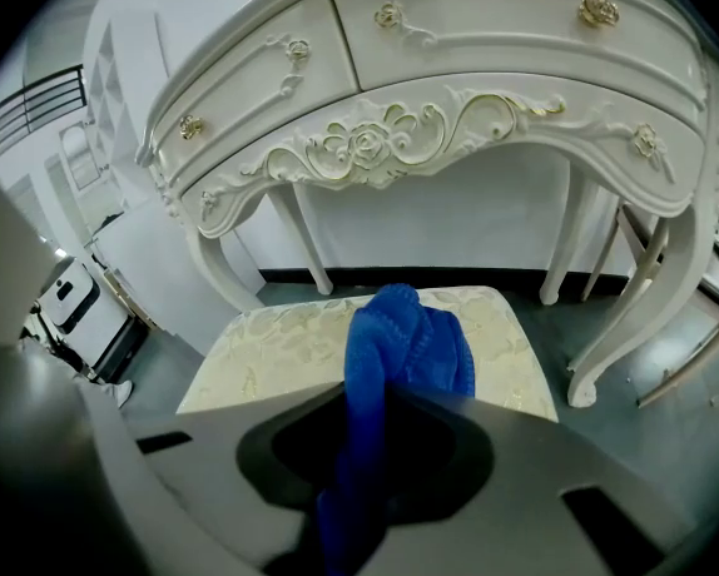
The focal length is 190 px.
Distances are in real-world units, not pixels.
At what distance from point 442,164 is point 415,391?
0.18 meters

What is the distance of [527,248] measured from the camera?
0.52 metres

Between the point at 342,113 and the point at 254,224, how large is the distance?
3.083 feet

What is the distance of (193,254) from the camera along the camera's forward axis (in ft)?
1.23

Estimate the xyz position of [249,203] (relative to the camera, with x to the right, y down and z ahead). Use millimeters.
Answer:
(-161, -124, 244)

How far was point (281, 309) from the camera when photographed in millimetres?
215

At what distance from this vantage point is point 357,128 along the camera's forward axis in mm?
140

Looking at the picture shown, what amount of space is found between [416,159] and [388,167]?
26 millimetres

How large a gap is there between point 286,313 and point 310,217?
646mm

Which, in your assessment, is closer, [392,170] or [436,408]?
[436,408]

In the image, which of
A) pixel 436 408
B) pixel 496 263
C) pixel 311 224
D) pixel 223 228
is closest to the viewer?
pixel 436 408

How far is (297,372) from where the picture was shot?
5.60 inches

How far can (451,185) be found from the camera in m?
0.50

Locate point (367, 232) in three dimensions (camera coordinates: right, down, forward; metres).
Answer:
(0.031, -0.215, 0.713)

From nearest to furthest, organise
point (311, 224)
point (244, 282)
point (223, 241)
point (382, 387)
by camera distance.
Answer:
point (382, 387), point (311, 224), point (223, 241), point (244, 282)

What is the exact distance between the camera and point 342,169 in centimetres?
17.2

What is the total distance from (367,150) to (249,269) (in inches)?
46.13

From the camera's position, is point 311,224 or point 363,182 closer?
point 363,182

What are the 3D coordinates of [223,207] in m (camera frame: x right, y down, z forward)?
(-0.205, -0.121, 0.239)

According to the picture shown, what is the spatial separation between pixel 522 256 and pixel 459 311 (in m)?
0.65

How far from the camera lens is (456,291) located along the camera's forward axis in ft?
0.55

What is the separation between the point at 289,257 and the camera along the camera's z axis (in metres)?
0.97

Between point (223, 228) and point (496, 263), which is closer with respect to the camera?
point (223, 228)
